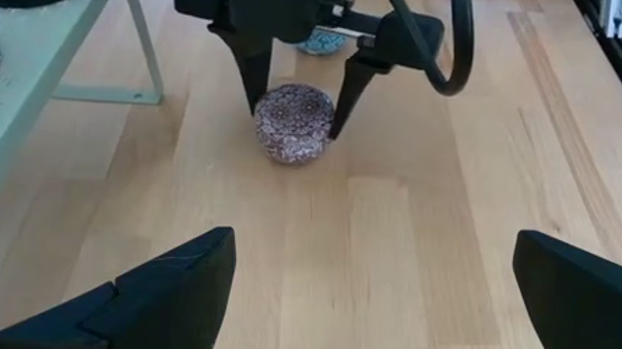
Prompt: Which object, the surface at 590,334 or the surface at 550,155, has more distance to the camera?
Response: surface at 550,155

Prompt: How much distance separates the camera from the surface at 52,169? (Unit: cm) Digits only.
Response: 36.0

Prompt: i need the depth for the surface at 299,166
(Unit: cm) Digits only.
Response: 36.7

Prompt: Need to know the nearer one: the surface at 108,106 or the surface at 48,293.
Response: surface at 48,293

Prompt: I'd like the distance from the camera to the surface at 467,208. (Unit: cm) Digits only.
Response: 34.7

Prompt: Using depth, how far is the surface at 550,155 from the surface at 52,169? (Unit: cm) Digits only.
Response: 40.9

